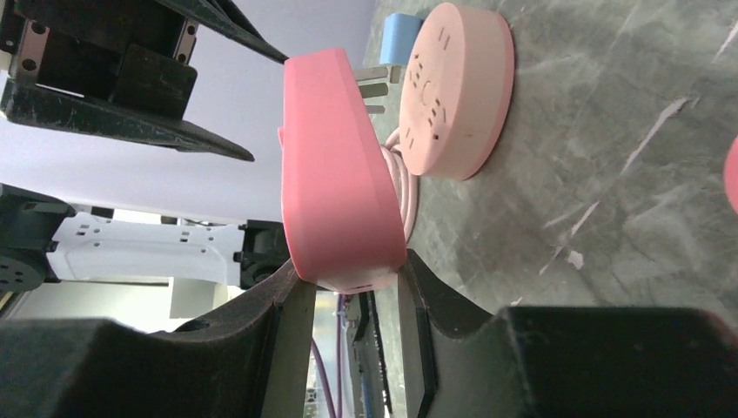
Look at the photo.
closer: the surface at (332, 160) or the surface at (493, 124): The surface at (332, 160).
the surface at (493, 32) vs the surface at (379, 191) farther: The surface at (493, 32).
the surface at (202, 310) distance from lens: 107 cm.
